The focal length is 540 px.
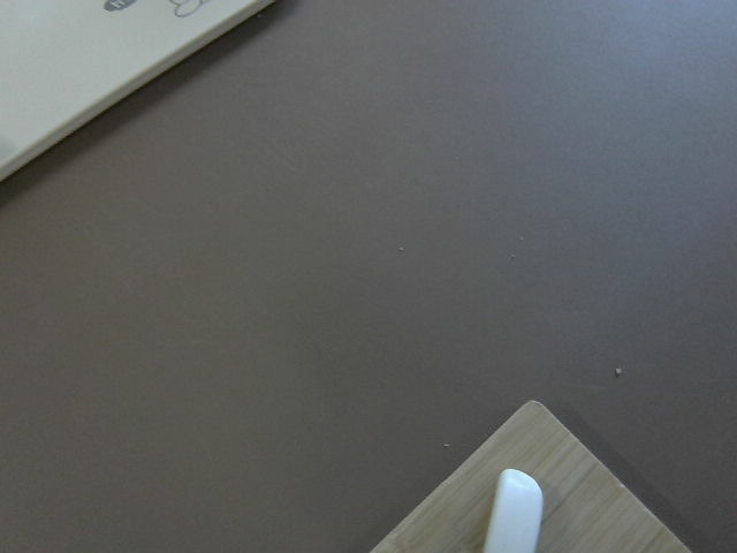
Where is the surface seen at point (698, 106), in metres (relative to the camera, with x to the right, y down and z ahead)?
(0.181, -0.095, 0.293)

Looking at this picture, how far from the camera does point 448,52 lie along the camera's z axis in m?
0.315

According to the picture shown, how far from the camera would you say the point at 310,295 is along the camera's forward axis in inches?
10.03

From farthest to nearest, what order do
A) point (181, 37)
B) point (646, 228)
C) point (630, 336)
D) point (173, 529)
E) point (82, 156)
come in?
1. point (181, 37)
2. point (82, 156)
3. point (646, 228)
4. point (630, 336)
5. point (173, 529)

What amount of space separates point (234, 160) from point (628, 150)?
21.0 centimetres

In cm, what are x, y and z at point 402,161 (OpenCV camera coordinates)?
(1.8, -6.3, 28.4)

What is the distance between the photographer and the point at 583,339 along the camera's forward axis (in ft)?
0.793

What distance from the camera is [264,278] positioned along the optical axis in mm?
259

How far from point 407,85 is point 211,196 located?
0.415 ft

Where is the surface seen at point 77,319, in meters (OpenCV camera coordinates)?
(-0.138, 0.019, 0.253)

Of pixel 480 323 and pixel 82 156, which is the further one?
pixel 82 156

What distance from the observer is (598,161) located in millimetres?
281

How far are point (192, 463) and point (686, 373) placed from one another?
217 mm

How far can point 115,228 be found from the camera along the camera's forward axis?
0.273 metres

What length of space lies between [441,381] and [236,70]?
0.705 feet

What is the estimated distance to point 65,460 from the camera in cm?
22.7

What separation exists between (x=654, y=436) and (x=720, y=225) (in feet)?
0.374

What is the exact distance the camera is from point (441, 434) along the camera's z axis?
8.93 inches

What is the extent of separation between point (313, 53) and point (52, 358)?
8.54 inches

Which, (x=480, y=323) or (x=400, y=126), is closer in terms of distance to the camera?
(x=480, y=323)

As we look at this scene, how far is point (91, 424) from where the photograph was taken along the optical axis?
23.3 cm

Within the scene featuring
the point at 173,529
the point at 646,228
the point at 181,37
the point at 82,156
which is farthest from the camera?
the point at 181,37

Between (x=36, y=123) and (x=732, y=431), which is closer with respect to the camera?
(x=732, y=431)
